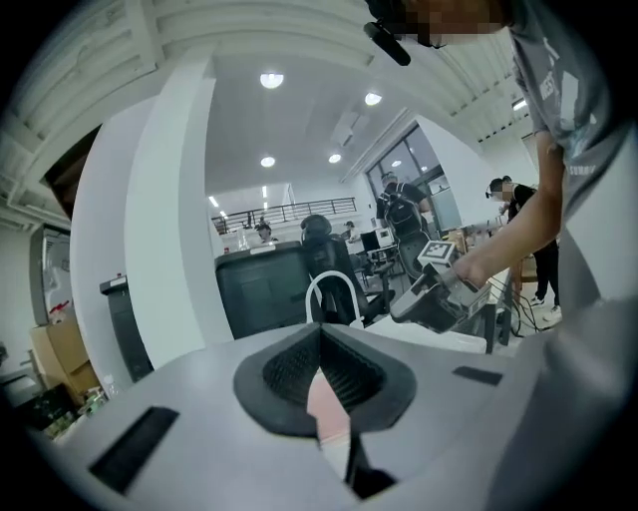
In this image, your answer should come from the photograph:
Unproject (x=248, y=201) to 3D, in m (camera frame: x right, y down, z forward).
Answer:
(-2.632, -1.897, 5.285)

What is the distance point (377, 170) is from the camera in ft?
18.018

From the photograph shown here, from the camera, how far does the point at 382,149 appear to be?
14.521 feet

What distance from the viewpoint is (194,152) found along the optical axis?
39.8 centimetres

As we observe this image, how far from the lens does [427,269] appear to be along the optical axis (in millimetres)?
251

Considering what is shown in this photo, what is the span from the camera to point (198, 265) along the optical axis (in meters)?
0.382

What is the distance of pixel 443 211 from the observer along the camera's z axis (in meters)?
3.615

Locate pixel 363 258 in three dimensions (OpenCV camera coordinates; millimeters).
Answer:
(1079, 194, 3461)

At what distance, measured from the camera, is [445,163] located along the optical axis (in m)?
2.917

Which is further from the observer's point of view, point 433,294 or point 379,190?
point 379,190

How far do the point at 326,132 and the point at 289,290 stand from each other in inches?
200.08

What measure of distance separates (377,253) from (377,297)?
2449 mm

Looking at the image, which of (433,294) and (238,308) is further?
(238,308)

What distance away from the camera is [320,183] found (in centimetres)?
597.6

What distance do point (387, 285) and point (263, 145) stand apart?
197.64 inches

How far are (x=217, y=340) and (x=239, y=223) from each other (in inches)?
217.90

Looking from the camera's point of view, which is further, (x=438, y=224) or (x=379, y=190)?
(x=379, y=190)

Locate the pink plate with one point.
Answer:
(328, 404)
